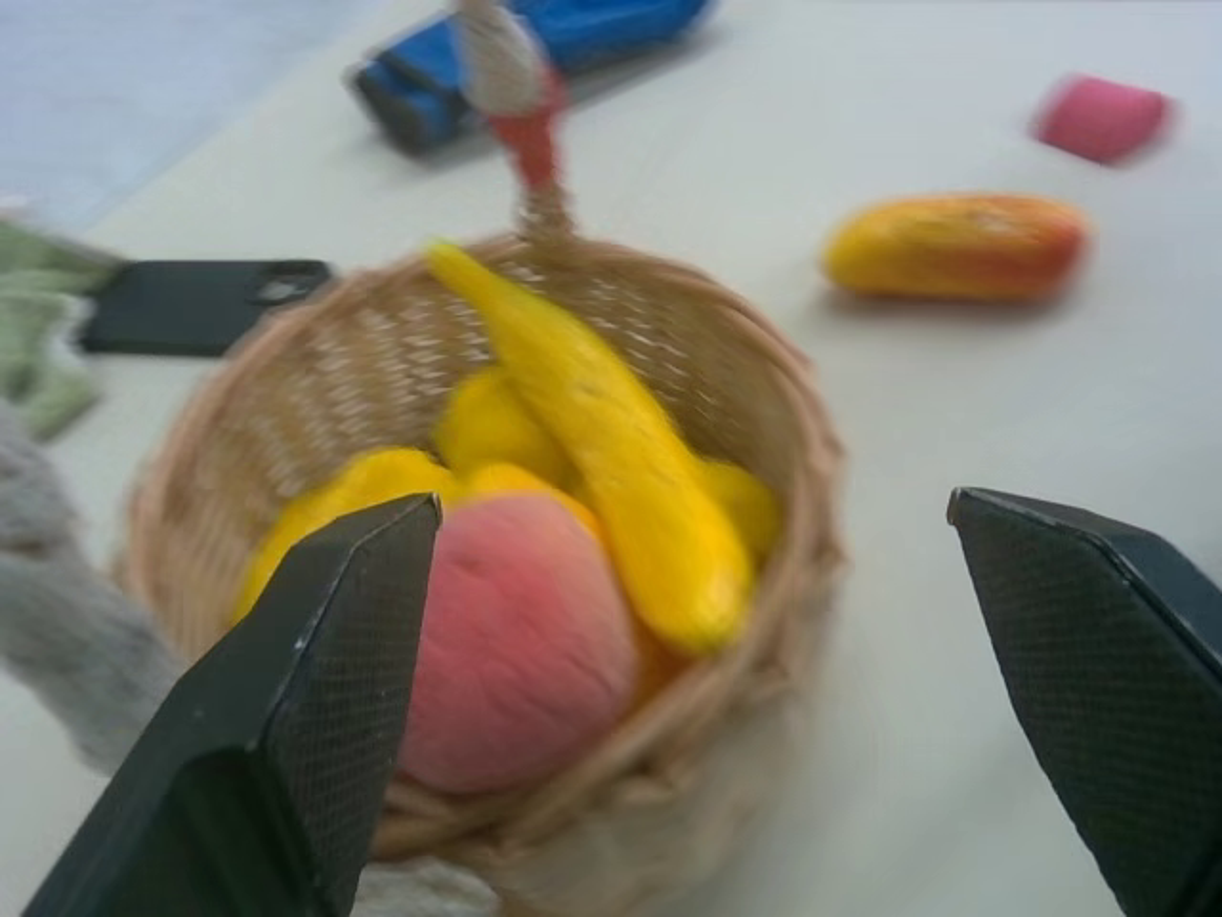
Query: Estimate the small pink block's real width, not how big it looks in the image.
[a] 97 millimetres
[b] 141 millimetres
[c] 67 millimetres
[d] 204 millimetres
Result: c
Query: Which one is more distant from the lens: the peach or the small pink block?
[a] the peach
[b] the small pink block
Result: b
